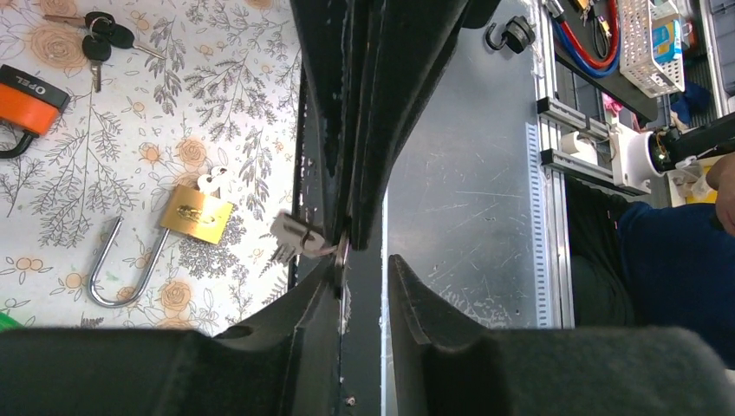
### What forward distance along the tool axis separates the fingertips from the orange padlock near 34,101, in inches? No need to be exact. Reply in plain English.
The axial distance from the jaws to the orange padlock near 34,101 is 7 inches.

### how much to nudge the hand left or right for the orange padlock near 34,101
(in inches) No need to be exact. Reply in plain English.
Laterally, the orange padlock near 34,101 lies away from the gripper tips by 11 inches to the left.

### Figure out whether the small silver key near 302,238 lies left or right of the hand. Reply in plain English.
The small silver key near 302,238 lies to the gripper's left.

